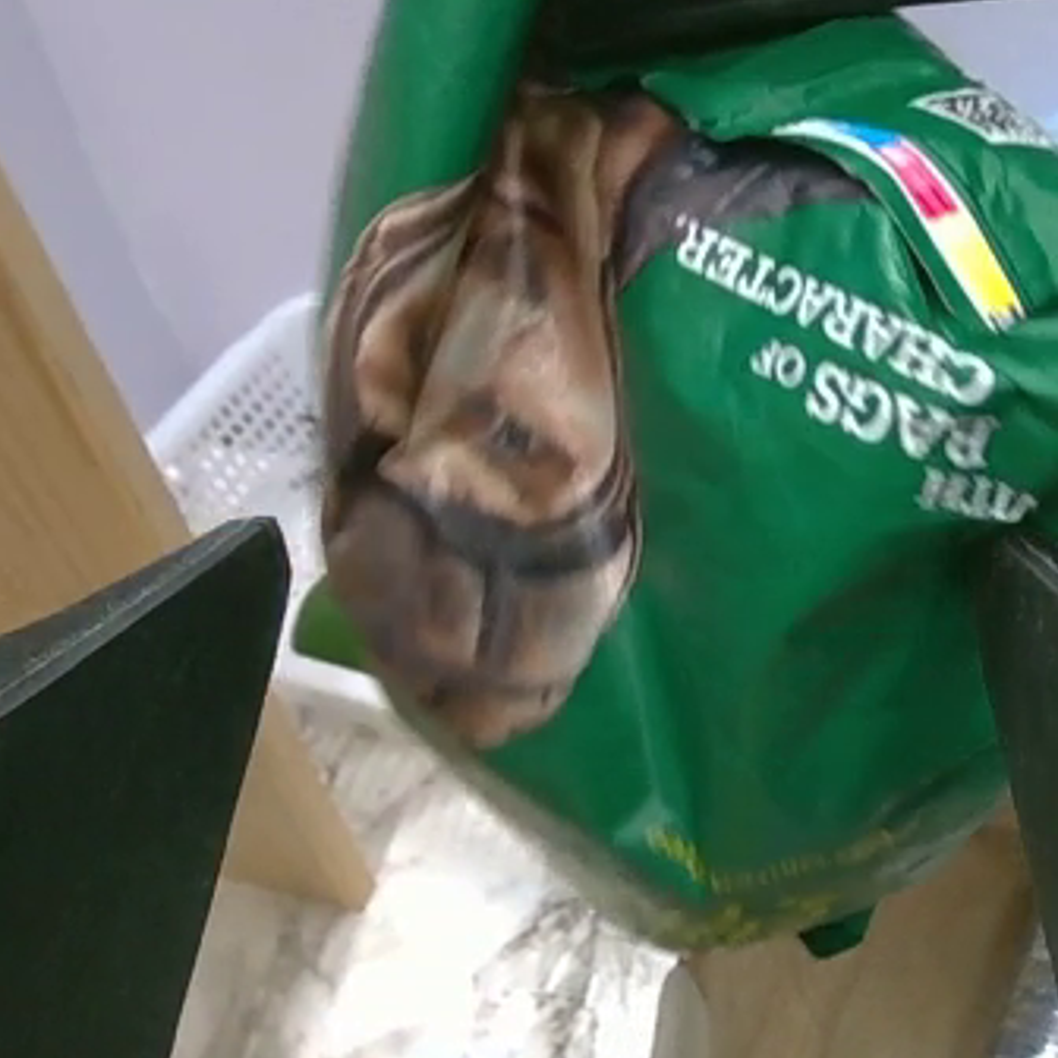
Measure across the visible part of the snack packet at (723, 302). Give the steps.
True size ≈ 12.0 cm
Edges: (422, 730), (914, 33)
Size in pixels = √((914 - 422)² + (730 - 33)²) = 853 px
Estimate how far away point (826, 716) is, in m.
0.15
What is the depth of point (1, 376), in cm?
37.2
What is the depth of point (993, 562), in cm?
14.0
